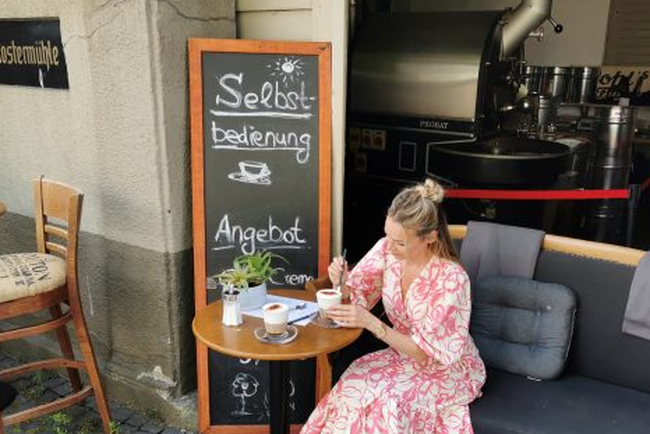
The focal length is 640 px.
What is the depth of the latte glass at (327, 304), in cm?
255.3
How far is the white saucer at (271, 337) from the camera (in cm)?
252.9
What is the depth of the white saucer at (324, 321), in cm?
266.9
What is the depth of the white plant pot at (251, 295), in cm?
277.6
